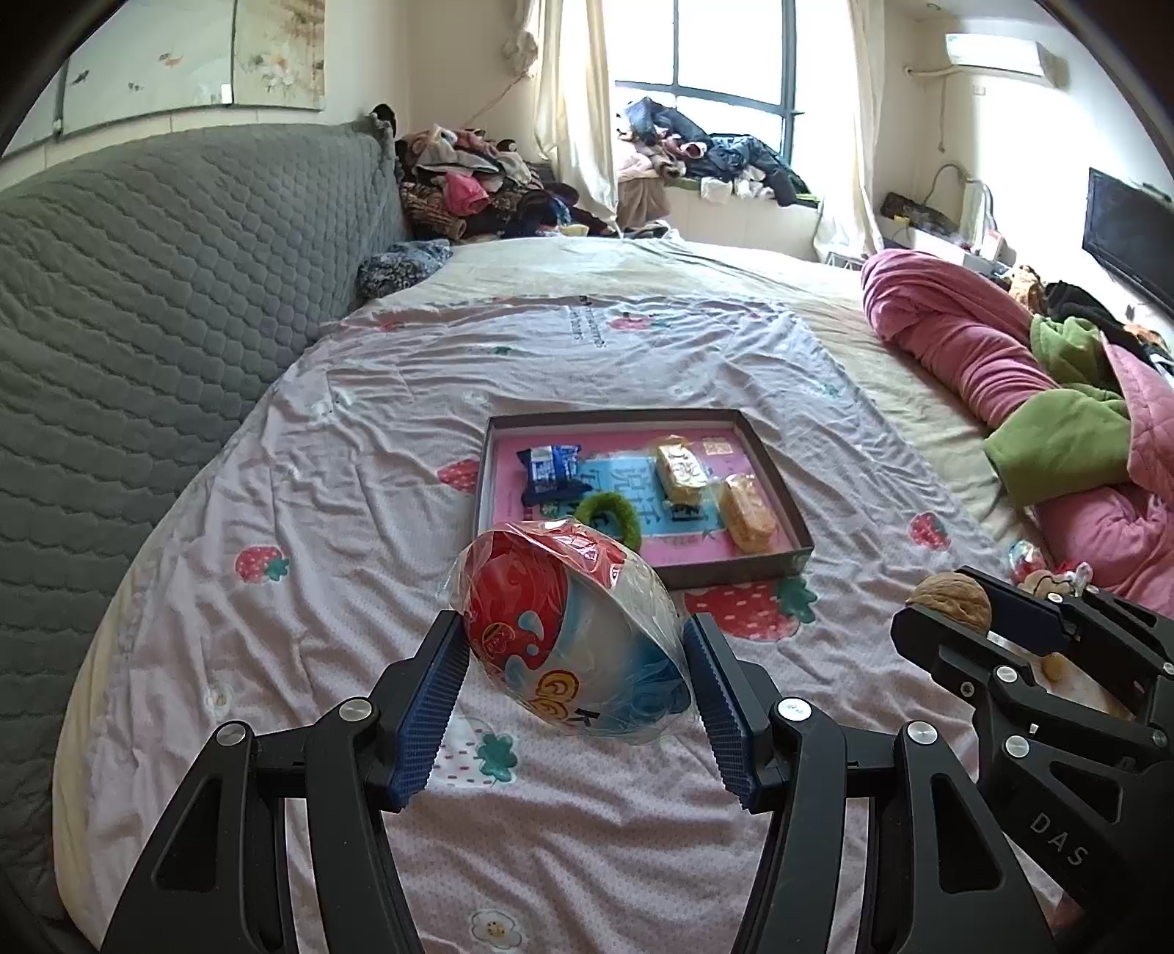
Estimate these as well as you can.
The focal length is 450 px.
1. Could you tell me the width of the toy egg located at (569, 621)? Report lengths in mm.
My estimate is 47 millimetres.
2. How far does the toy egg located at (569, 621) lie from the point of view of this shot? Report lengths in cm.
9.8 centimetres.
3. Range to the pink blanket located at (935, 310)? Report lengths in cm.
65.6 centimetres or so.
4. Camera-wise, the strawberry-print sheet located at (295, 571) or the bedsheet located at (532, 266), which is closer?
The nearer one is the strawberry-print sheet.
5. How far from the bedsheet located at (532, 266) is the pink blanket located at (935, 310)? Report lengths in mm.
My estimate is 1028 millimetres.
